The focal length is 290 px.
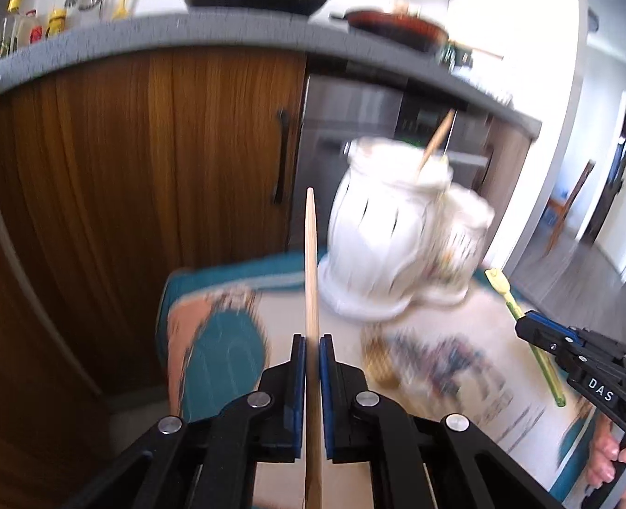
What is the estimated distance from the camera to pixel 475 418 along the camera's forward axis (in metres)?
0.190

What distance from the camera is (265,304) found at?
0.876ft

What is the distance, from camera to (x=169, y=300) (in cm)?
27.2

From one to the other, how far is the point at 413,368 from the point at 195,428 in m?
0.219

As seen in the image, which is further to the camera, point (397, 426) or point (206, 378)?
point (206, 378)

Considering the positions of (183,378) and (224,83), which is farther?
(224,83)

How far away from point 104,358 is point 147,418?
0.213 m

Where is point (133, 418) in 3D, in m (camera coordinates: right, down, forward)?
(-0.440, 0.389, 0.507)

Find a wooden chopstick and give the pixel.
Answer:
[311,268]

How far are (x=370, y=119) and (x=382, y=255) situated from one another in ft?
1.127

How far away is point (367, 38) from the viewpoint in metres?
0.330

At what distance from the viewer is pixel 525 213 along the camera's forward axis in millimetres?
950

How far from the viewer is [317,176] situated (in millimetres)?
471

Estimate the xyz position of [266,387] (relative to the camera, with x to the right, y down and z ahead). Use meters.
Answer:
(-0.014, 0.041, 0.081)

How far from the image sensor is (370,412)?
0.214 feet

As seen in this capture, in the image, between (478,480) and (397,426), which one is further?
(397,426)

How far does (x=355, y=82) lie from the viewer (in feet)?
1.332

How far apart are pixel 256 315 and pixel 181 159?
238mm

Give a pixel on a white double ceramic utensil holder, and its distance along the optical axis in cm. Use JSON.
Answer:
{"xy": [388, 231], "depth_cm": 20.3}
